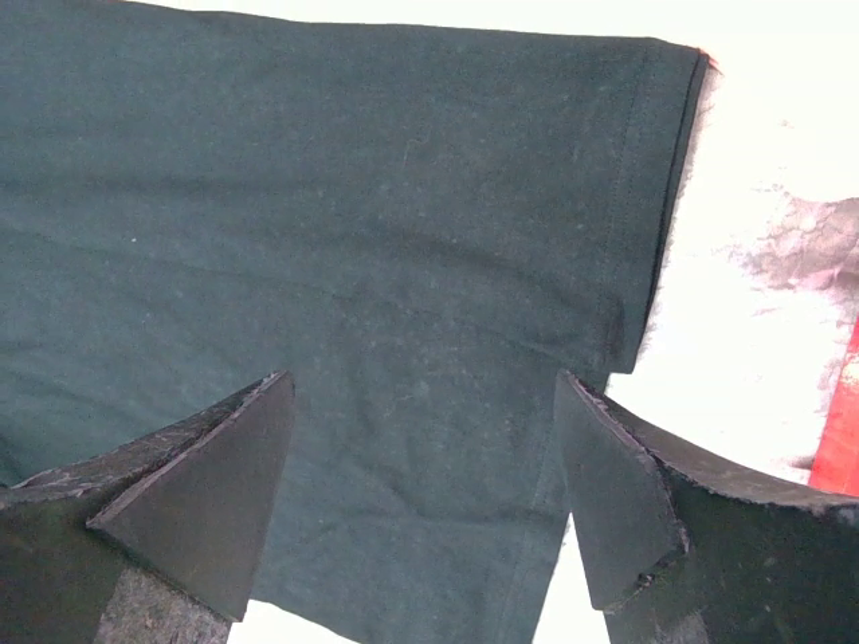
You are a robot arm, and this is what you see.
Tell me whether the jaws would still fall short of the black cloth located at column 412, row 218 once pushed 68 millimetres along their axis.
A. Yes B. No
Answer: A. Yes
